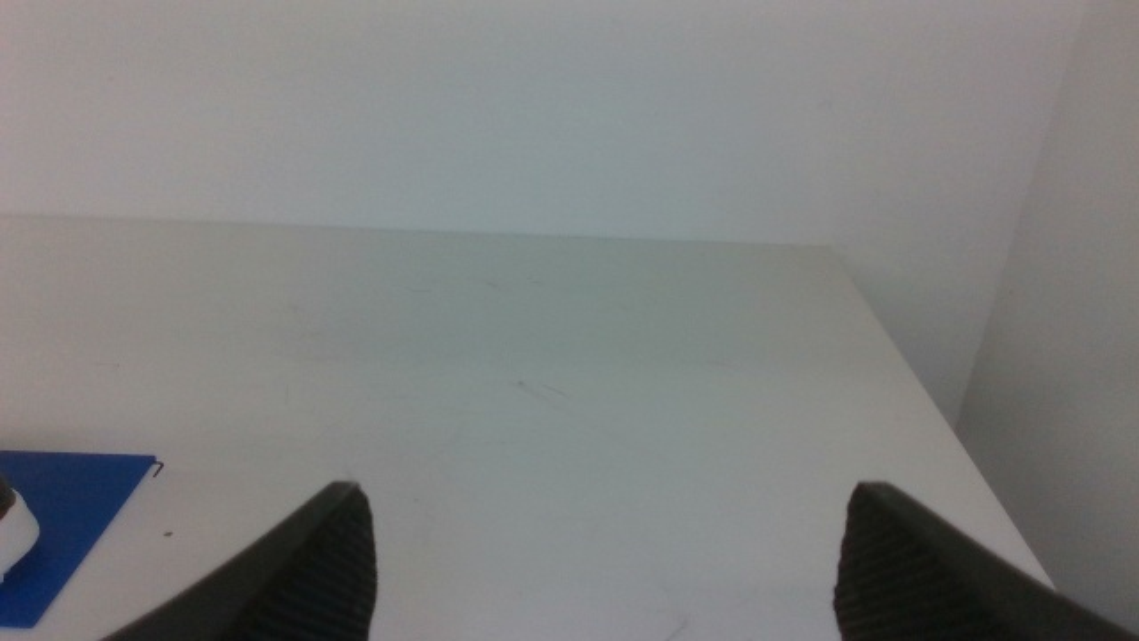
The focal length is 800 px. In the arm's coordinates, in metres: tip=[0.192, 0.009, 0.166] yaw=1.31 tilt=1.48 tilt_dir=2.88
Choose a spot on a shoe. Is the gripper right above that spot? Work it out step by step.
Shoe: pixel (9, 524)
Where the gripper would land: below the picture
Offset right in the picture ≈ -0.220 m
Offset up in the picture ≈ 0.153 m
Picture right, in the arm's axes = (cos(yaw), sin(yaw)) = (cos(1.31), sin(1.31)) = (0.258, 0.966)
Picture up, in the arm's axes = (-sin(yaw), cos(yaw)) = (-0.966, 0.258)
Move = offset right × picture right + offset up × picture up = -0.220 × (0.258, 0.966) + 0.153 × (-0.966, 0.258) = (-0.205, -0.173) m
Goal = tip + move = (0.192, 0.009) + (-0.205, -0.173) = (-0.013, -0.164) m
Length of the move = √((-0.205)² + (-0.173)²) = 0.268 m
Lined up (within 0.02 m)? 0.268 ≥ 0.02, so no
